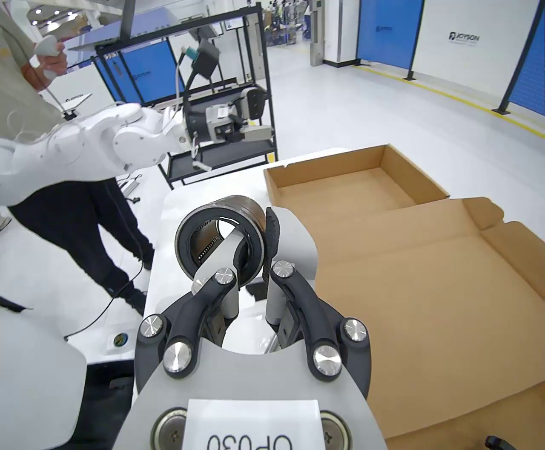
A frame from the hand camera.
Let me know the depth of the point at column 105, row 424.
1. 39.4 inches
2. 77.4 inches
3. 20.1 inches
3
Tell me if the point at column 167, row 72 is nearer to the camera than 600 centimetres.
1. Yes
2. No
1
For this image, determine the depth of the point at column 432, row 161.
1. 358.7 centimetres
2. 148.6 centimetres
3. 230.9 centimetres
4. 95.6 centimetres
2
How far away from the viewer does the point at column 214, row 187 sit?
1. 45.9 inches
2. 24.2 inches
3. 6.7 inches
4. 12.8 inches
2
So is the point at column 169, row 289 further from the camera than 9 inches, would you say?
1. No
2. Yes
2
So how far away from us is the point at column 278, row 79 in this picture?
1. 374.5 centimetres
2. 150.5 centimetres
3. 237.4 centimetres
1
